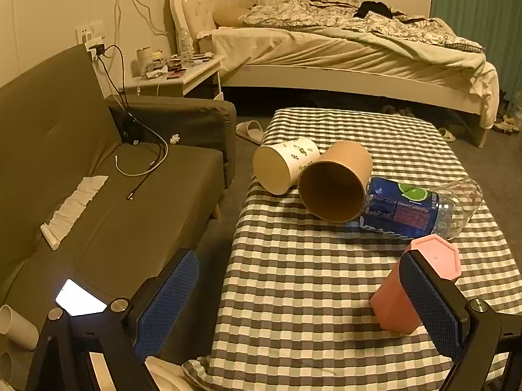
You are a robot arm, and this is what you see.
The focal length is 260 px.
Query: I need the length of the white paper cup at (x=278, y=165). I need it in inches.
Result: The physical length of the white paper cup at (x=278, y=165) comes to roughly 3.8 inches.
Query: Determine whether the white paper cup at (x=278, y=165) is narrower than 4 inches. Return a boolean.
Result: True
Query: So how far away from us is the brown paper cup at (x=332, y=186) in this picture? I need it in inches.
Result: The z-distance from the camera to the brown paper cup at (x=332, y=186) is 14.1 inches.
